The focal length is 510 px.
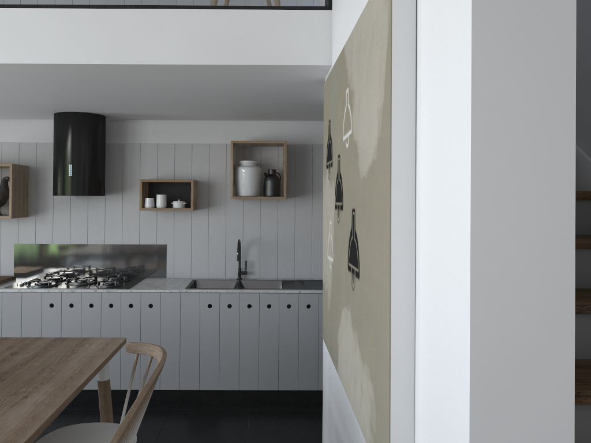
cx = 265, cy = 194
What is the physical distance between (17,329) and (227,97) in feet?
7.91

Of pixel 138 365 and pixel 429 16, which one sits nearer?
pixel 429 16

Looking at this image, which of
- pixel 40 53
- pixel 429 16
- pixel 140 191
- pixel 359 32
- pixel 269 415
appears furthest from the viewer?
pixel 140 191

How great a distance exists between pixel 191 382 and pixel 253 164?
1807mm

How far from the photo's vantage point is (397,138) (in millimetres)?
1155

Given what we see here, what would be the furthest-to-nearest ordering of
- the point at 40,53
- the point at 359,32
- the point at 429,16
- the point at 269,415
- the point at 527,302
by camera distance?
the point at 269,415, the point at 40,53, the point at 359,32, the point at 429,16, the point at 527,302

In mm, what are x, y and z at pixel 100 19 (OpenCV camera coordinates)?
(-852, -895, 2618)

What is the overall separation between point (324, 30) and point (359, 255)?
4.96 ft

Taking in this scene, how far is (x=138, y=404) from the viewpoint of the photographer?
1.63 meters

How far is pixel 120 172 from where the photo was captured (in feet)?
14.8

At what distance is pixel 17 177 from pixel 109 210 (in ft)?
2.62

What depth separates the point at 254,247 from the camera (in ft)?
14.8

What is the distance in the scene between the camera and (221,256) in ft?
14.8

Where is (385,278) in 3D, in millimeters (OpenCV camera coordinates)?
(280, 199, 1196)

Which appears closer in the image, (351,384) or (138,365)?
(351,384)

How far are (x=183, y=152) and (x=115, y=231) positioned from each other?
0.92 m

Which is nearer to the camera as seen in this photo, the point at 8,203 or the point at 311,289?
the point at 311,289

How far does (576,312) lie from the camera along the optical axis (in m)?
1.68

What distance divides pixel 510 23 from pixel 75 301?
3776 millimetres

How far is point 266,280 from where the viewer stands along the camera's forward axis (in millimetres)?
4406

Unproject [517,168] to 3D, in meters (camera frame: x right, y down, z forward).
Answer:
(0.42, -0.04, 0.85)

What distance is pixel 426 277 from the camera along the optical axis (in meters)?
1.08

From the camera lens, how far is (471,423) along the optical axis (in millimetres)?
848
